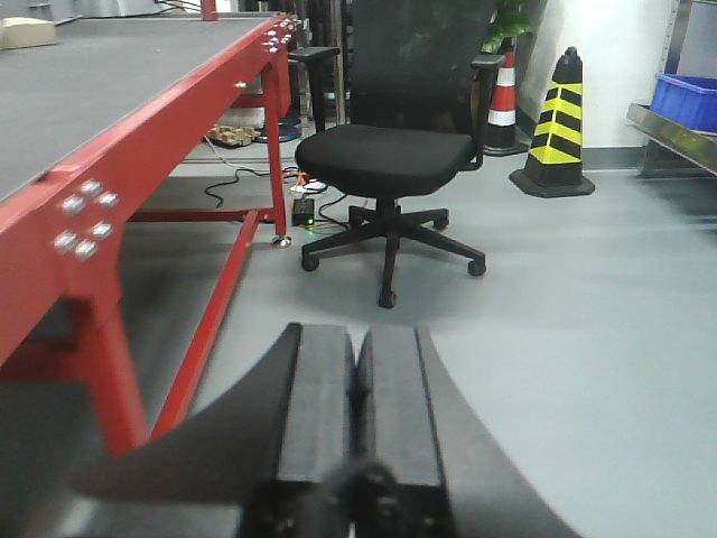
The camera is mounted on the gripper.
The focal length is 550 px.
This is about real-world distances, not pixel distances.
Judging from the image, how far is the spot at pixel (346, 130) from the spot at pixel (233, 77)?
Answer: 2 feet
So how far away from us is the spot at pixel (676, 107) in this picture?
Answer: 7 feet
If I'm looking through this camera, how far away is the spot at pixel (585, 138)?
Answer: 8 feet
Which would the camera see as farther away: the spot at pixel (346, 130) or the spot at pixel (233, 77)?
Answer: The spot at pixel (346, 130)
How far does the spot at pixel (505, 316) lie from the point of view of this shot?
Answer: 5 feet
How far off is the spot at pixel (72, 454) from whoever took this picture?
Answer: 4 feet
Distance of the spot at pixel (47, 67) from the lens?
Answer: 3 feet
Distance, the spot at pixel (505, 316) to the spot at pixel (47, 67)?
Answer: 4 feet
